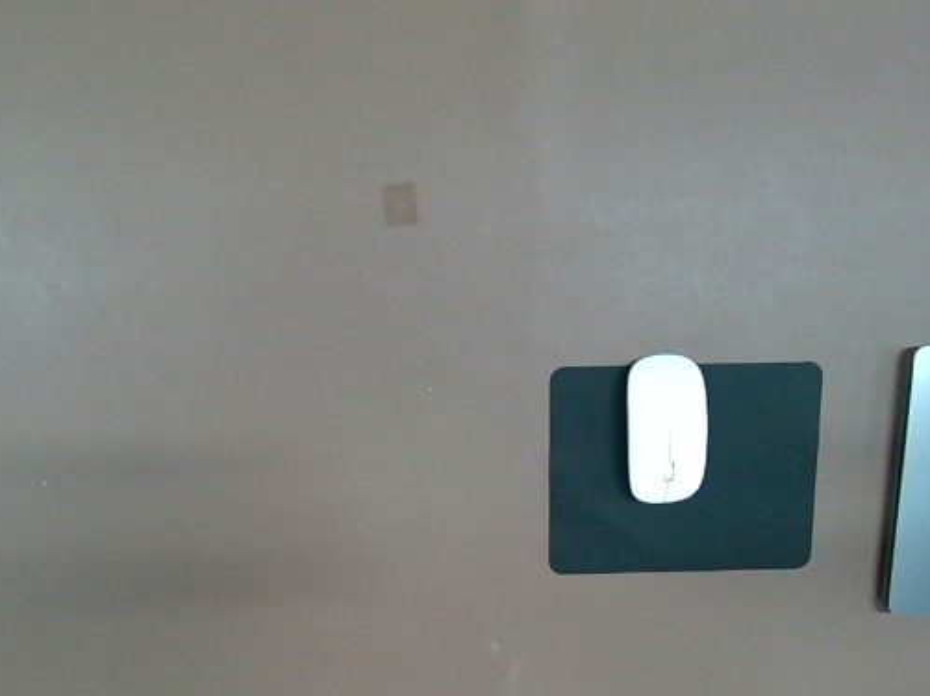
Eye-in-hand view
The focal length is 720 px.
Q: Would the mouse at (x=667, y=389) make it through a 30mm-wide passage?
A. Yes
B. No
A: B. No
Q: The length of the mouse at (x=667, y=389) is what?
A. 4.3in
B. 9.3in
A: A. 4.3in
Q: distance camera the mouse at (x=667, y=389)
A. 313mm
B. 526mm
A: B. 526mm
